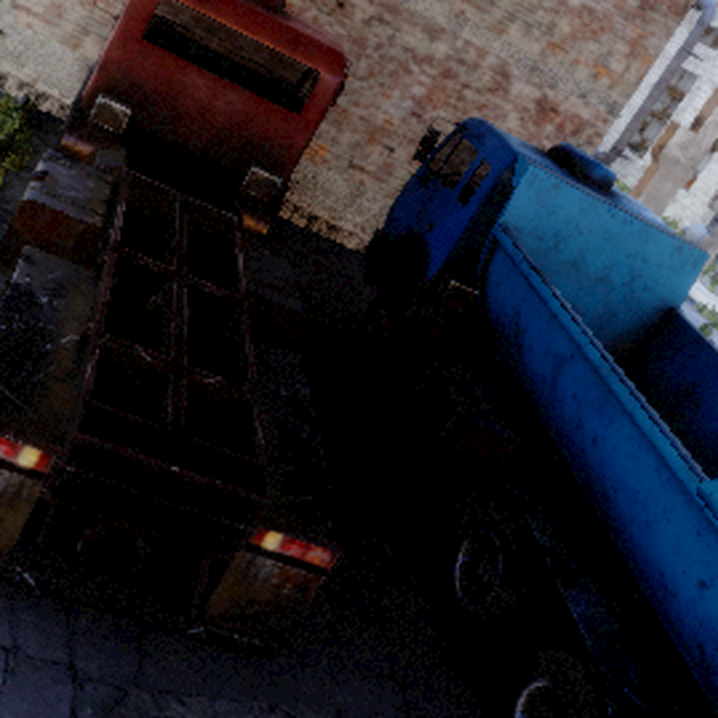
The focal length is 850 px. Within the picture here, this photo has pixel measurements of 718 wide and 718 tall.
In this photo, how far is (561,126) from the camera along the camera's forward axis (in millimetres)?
15490

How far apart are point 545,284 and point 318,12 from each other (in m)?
7.12

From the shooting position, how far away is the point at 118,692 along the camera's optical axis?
250 inches

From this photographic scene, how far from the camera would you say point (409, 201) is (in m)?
12.6

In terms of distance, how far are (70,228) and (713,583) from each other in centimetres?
609

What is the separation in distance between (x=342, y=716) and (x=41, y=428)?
11.0 feet

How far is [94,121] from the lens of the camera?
9.86 m

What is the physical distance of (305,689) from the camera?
738cm

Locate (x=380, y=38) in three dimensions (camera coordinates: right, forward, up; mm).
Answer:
(379, 13930, 5529)

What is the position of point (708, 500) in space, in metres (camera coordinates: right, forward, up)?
(2.40, 6.63, -0.87)

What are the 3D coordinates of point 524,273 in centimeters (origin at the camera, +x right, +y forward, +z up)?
(176, 948, 102)

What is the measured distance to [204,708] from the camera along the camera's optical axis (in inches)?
262

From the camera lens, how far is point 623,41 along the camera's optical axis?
14766 millimetres

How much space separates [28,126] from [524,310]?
7.83 meters

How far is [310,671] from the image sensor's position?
7.56 m

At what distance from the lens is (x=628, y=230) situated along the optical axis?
10767 millimetres

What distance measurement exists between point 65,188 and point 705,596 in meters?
6.54

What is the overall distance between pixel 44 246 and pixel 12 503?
131 inches
